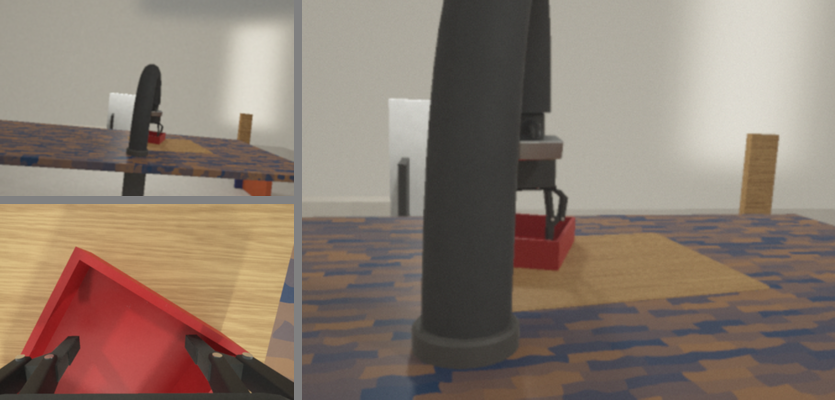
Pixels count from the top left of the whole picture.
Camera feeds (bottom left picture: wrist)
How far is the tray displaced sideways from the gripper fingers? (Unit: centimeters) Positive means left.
+0.8
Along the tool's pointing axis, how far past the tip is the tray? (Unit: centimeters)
1.6
